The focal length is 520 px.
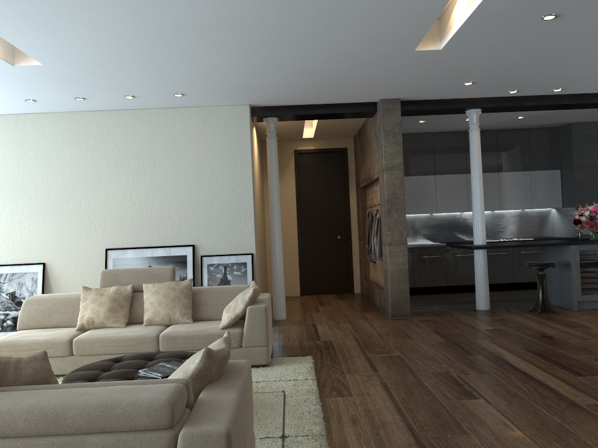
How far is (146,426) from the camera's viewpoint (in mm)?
1808

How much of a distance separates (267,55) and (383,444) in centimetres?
367

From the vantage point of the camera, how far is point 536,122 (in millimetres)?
9265

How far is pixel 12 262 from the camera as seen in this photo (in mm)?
6907

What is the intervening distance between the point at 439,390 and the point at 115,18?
12.6ft

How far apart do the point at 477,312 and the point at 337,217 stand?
356cm

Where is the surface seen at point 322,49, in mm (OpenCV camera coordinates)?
(228, -1680, 4990)

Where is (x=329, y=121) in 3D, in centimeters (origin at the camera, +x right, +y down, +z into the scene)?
(48, -165, 831)

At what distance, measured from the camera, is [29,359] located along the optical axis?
2.14 m

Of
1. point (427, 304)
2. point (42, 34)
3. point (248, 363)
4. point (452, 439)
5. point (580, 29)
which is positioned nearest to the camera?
point (248, 363)

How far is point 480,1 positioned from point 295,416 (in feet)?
11.2

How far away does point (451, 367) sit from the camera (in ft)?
15.0

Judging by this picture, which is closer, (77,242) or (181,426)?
(181,426)

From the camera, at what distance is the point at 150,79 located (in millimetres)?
5668

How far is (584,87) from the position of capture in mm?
6873

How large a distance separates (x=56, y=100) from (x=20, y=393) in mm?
5241

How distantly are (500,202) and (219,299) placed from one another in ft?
21.3

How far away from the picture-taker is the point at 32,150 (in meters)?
6.93

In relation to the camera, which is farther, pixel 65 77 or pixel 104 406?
pixel 65 77

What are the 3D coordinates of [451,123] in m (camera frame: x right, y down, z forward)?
(2.63, -1.74, 8.96)

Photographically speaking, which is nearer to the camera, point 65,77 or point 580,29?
point 580,29

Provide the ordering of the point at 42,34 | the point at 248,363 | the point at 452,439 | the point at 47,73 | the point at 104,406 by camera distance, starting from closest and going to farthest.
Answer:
the point at 104,406
the point at 248,363
the point at 452,439
the point at 42,34
the point at 47,73

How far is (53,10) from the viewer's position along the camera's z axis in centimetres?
387
